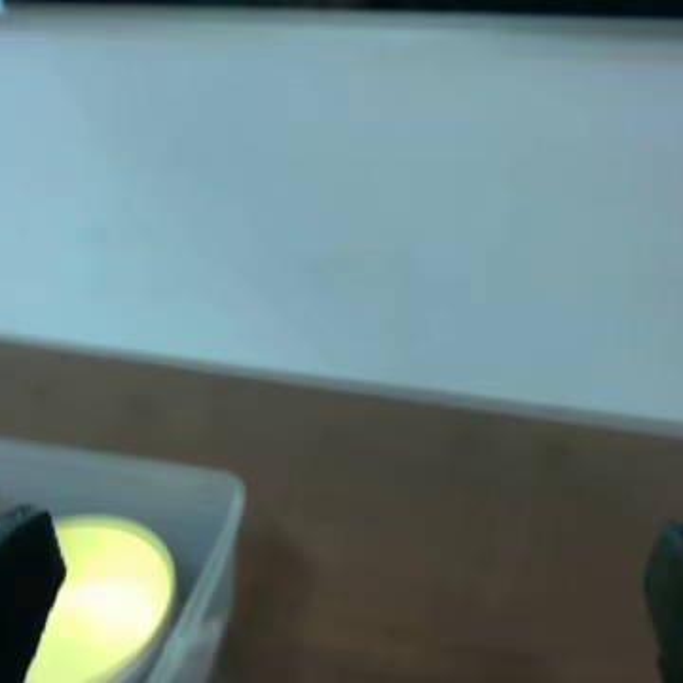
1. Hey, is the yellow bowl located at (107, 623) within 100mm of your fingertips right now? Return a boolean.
False
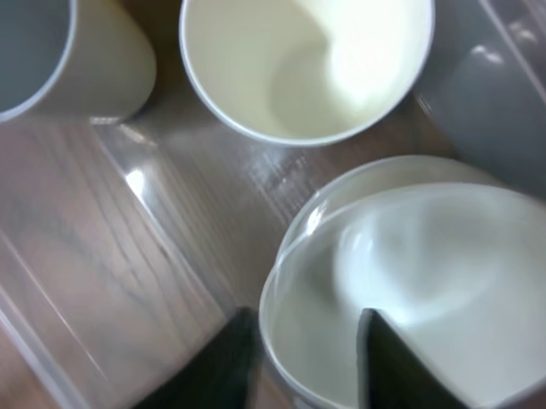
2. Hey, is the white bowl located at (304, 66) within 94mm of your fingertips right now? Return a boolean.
False
